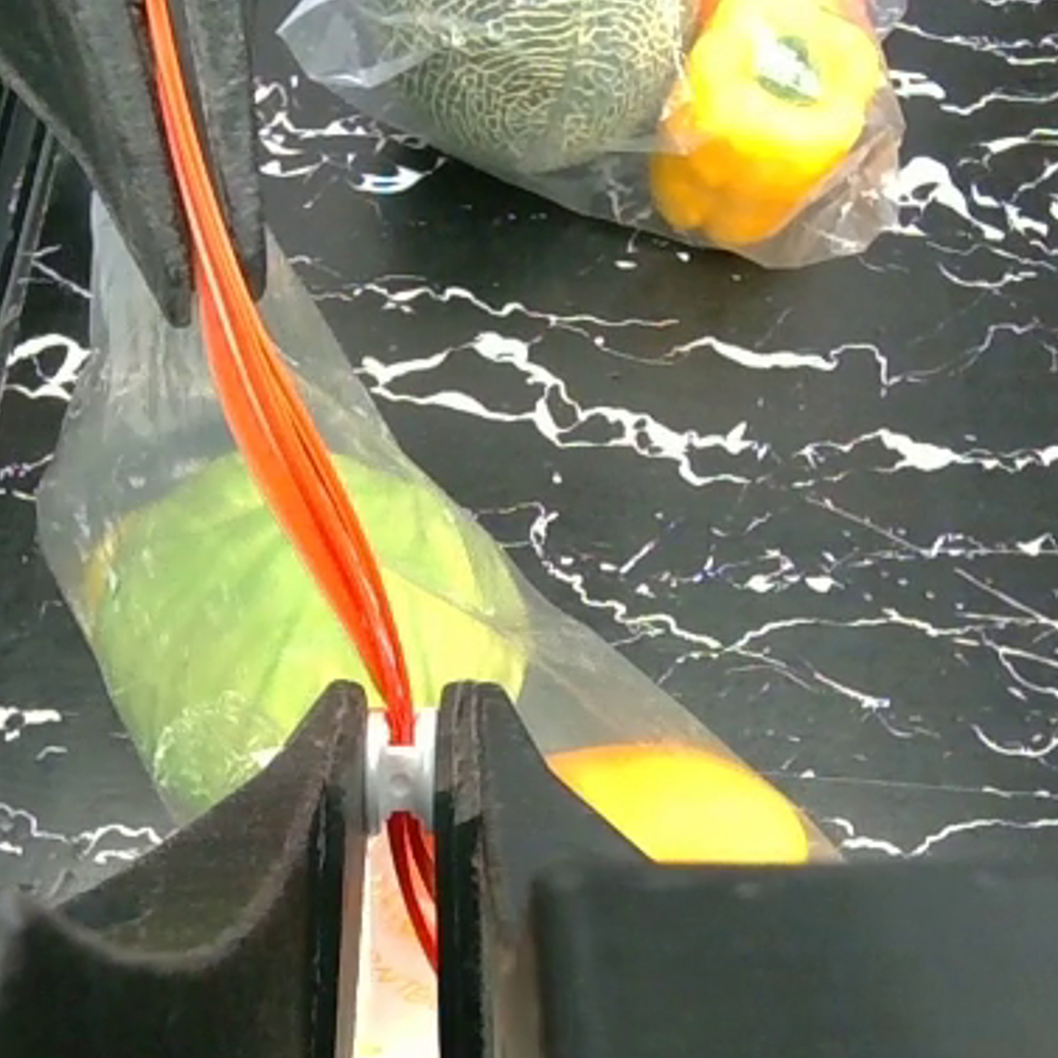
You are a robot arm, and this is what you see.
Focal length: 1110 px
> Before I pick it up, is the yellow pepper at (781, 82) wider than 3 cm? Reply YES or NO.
YES
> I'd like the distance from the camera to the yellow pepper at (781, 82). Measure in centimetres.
around 36.5 cm
